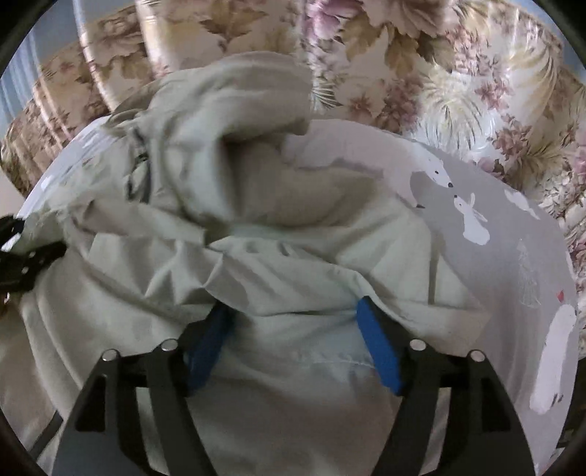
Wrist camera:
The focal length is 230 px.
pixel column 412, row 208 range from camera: 16.9 cm
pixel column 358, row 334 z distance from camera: 10.6 cm
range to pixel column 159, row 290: 10.2 cm
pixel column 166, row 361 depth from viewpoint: 6.0 cm
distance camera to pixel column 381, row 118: 30.5 cm
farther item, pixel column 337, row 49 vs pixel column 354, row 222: pixel column 337, row 49
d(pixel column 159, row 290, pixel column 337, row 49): 30.2 cm
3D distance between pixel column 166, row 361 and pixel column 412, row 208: 19.2 cm
